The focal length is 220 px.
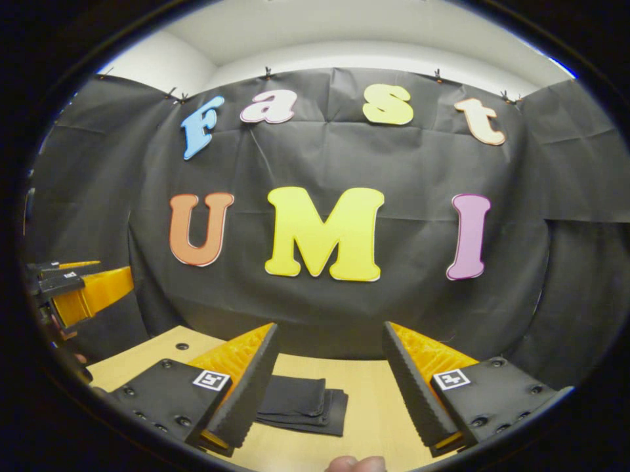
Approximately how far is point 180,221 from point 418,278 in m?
0.84

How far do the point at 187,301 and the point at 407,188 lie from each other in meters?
0.91

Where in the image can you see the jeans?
[303, 403]

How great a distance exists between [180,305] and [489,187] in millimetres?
1279

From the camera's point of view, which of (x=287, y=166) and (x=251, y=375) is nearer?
(x=251, y=375)

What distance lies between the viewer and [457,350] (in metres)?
0.53

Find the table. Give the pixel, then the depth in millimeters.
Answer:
(363, 393), 425 millimeters

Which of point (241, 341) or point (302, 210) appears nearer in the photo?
point (241, 341)

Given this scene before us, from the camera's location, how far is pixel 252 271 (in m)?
0.64

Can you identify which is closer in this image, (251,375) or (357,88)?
(251,375)

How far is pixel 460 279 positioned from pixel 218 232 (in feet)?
2.64

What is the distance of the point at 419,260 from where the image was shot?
1.805 ft

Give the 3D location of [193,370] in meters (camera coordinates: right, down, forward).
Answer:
(-0.058, 0.070, 0.066)

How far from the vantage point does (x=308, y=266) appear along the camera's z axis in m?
0.62

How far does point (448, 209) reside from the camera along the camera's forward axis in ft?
1.77

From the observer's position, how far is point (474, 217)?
51.8 cm

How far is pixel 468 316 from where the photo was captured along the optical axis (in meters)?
0.53

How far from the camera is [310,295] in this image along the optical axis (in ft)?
1.99

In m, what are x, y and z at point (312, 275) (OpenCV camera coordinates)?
(-0.008, 0.131, 0.614)
